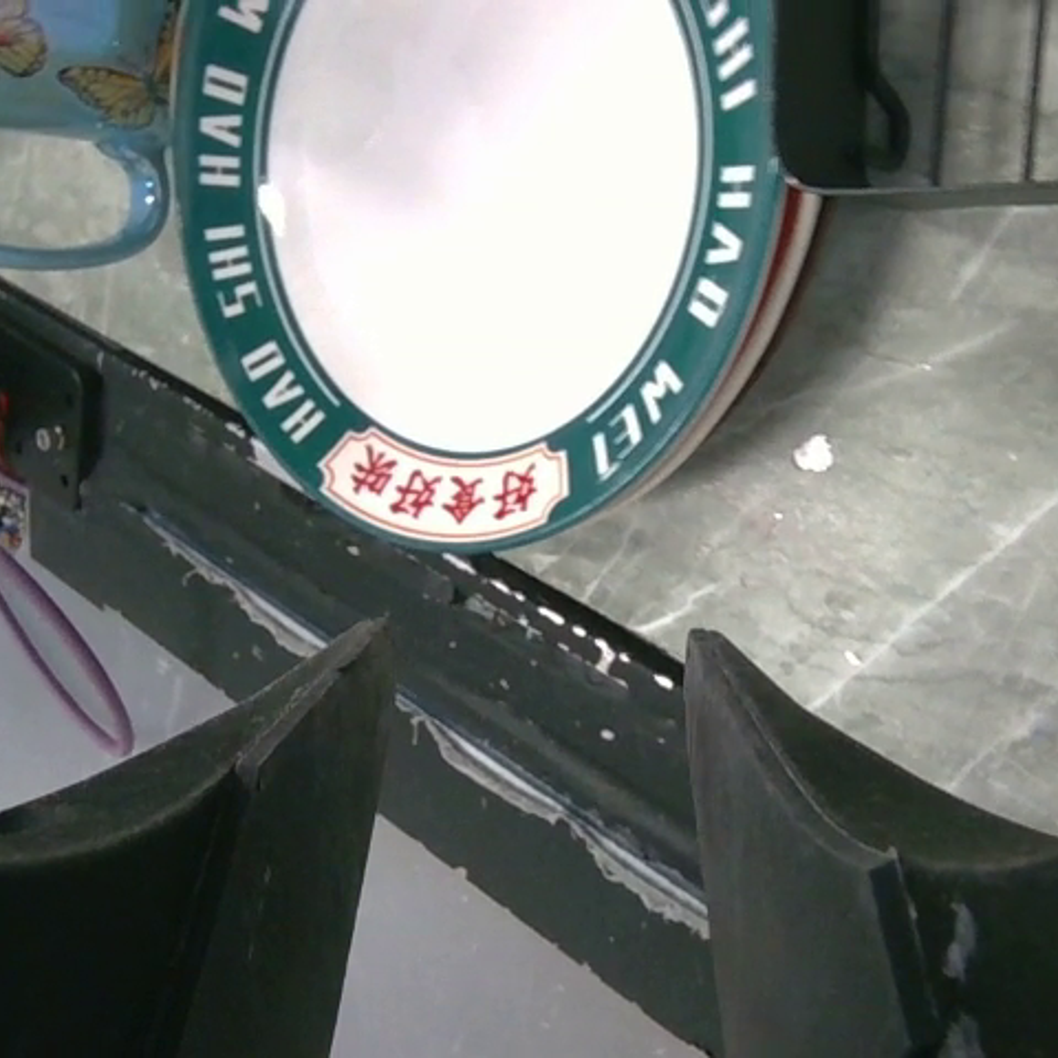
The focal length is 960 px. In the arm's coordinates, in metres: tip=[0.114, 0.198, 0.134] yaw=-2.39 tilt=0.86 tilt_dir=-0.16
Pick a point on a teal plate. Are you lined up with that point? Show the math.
Teal plate: at (481, 177)
Going straight down, the gripper lands at: (832, 507)
Offset right in the image ~ -0.091 m
Offset up in the image ~ 0.085 m
Image right, in the arm's axes = (cos(yaw), sin(yaw)) = (cos(-2.39), sin(-2.39)) = (-0.731, -0.683)
Image up, in the arm's axes = (-sin(yaw), cos(yaw)) = (0.683, -0.731)
Move = offset right * image right + offset up * image up = -0.091 * (-0.731, -0.683) + 0.085 * (0.683, -0.731) = (0.125, 0.000) m
New position = tip + move = (0.114, 0.198) + (0.125, 0.000) = (0.239, 0.198) m
Length of the move = sqrt(0.125**2 + 0.000**2) = 0.125 m
Lined up (within 0.02 m)? 0.125 >= 0.02, so no
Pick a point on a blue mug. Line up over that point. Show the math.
Blue mug: at (51, 67)
Going straight down, the gripper lands at: (832, 507)
Offset right in the image ~ -0.210 m
Offset up in the image ~ 0.120 m
Image right, in the arm's axes = (cos(yaw), sin(yaw)) = (cos(-2.39), sin(-2.39)) = (-0.731, -0.683)
Image up, in the arm's axes = (-sin(yaw), cos(yaw)) = (0.683, -0.731)
Move = offset right * image right + offset up * image up = -0.210 * (-0.731, -0.683) + 0.120 * (0.683, -0.731) = (0.235, 0.056) m
New position = tip + move = (0.114, 0.198) + (0.235, 0.056) = (0.349, 0.254) m
Length of the move = sqrt(0.235**2 + 0.056**2) = 0.242 m
Lined up before moving (within 0.02 m)? 0.242 >= 0.02, so no
